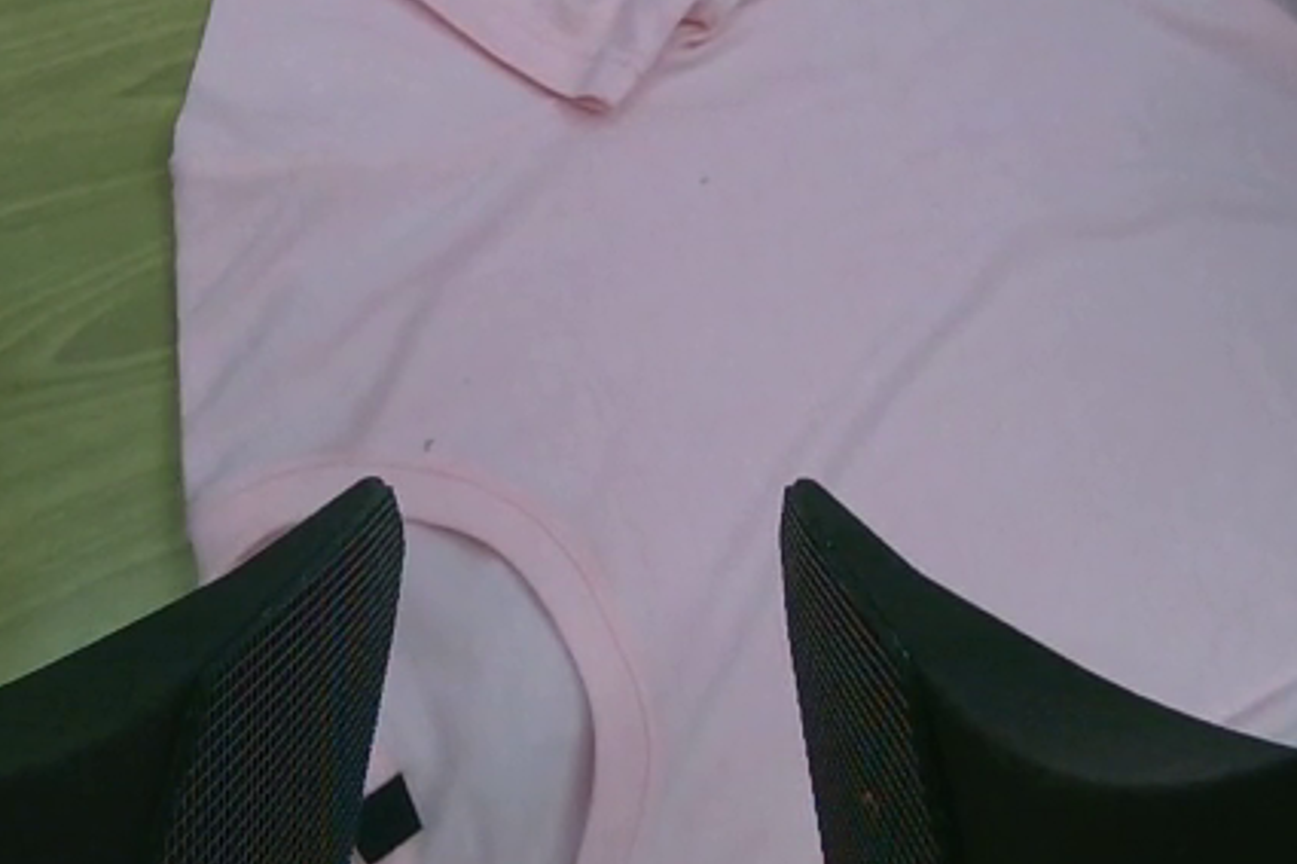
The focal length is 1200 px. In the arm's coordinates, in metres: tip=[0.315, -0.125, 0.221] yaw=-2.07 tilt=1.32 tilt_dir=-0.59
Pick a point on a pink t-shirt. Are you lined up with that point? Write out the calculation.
Pink t-shirt: pixel (1042, 242)
Where the gripper would land if lowered vertically: (389, 707)
Error right in the picture ≈ 0.242 m
Error up in the picture ≈ 0.185 m
Picture right, in the arm's axes = (cos(yaw), sin(yaw)) = (cos(-2.07), sin(-2.07)) = (-0.479, -0.878)
Picture up, in the arm's axes = (-sin(yaw), cos(yaw)) = (0.878, -0.479)
Move = error right × picture right + error up × picture up = 0.242 × (-0.479, -0.878) + 0.185 × (0.878, -0.479) = (0.047, -0.301) m
New position = tip + move = (0.315, -0.125) + (0.047, -0.301) = (0.362, -0.426) m
Length of the move = √(0.047² + (-0.301)²) = 0.305 m
Lined up (within 0.02 m)? 0.305 ≥ 0.02, so no
